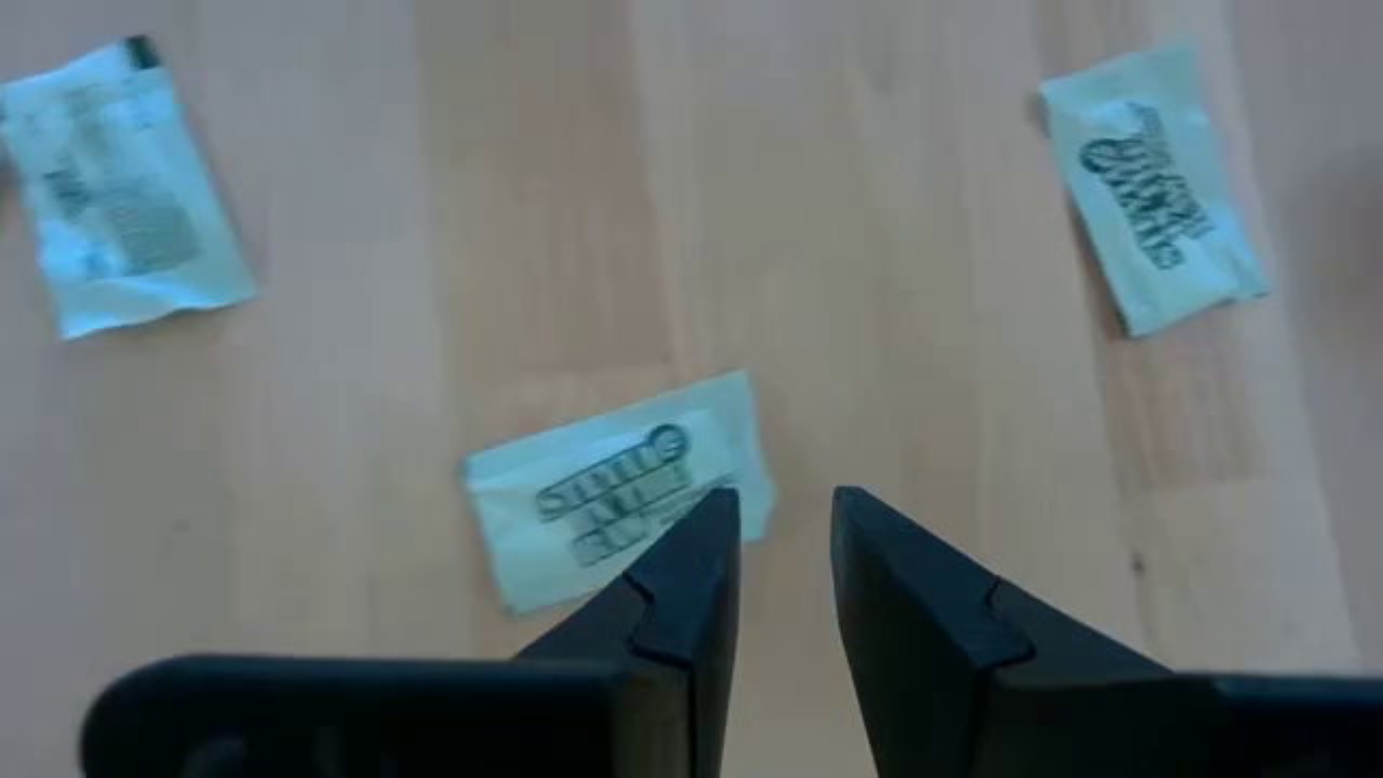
**Question:** If you stretched a string from the white sachet at <132, 230> straight to the green packet at <1135, 148>, how long would it be?
**Answer:** 8.6 in

**Question:** What's the end-to-end length of the green packet at <1135, 148>?
**Answer:** 2.4 in

